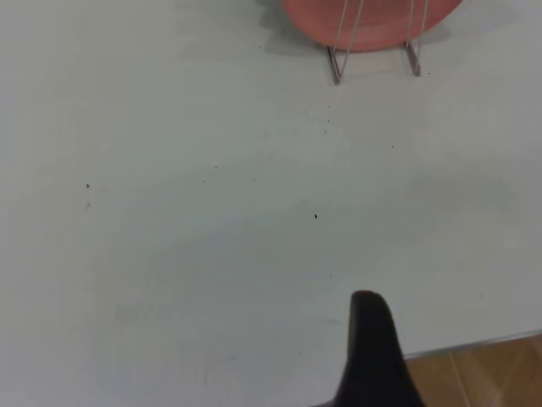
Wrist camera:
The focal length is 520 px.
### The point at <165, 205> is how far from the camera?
48.4 cm from the camera.

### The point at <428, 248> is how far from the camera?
45.9 cm from the camera.

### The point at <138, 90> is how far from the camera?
54.6 cm from the camera.

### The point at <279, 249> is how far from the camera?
46.1 cm from the camera.

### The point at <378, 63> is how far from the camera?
55.8 cm from the camera.

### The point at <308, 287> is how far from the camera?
44.4 cm from the camera.

